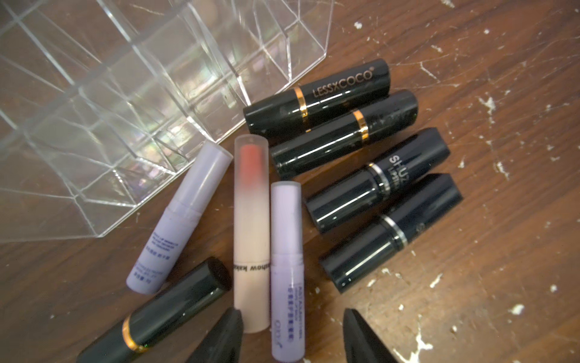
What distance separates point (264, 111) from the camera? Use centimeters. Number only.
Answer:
11.0
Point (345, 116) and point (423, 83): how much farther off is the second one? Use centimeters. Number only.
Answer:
2.0
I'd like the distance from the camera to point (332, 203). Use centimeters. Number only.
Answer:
10.5
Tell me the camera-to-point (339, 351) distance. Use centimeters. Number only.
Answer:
11.0
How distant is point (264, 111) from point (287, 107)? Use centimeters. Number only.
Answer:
1.3
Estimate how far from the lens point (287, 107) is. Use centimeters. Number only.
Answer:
11.0
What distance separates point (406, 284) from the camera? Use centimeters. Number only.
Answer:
11.5
